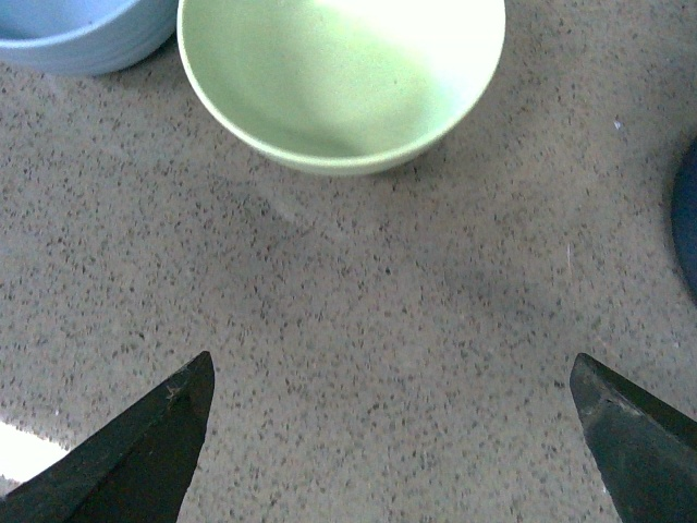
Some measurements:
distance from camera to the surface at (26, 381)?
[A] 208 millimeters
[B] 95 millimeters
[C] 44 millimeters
[A] 208 millimeters
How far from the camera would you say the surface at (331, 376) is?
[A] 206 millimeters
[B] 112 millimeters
[A] 206 millimeters
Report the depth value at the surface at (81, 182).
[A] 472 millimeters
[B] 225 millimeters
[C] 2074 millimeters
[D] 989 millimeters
[B] 225 millimeters
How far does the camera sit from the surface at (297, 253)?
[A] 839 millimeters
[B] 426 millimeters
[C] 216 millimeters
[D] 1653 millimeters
[C] 216 millimeters
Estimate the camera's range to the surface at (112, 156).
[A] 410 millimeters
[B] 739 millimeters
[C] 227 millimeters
[C] 227 millimeters
